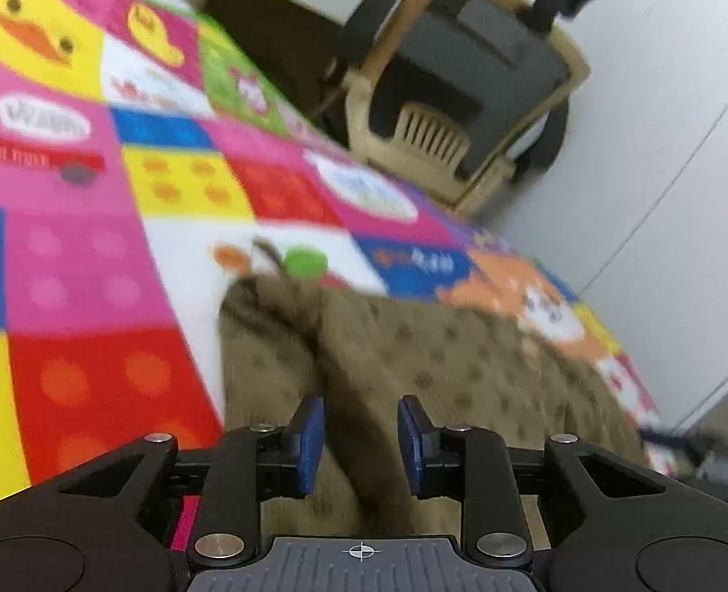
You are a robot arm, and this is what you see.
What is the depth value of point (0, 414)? It's roughly 14.7 cm from the lens.
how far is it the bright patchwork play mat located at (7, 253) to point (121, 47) Estimated: 43.2 cm.
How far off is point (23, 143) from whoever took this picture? It's about 26.8 cm away.
